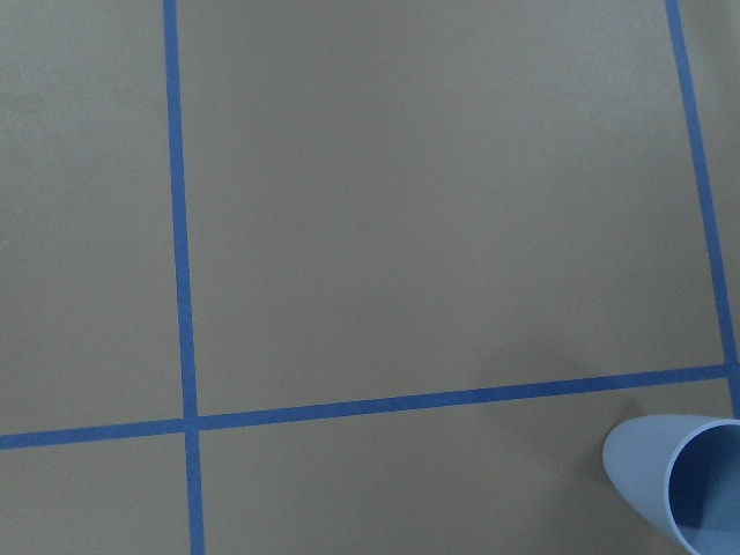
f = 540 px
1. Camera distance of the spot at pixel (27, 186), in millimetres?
403
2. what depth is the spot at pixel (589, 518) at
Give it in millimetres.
385
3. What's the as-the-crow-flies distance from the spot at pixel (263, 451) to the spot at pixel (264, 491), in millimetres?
28
